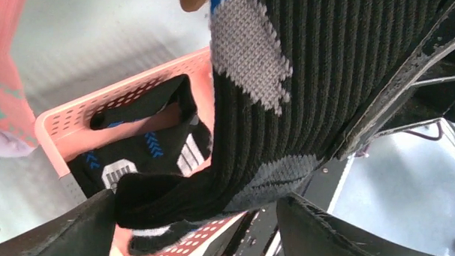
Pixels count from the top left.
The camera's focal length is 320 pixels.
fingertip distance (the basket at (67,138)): 30.3 cm
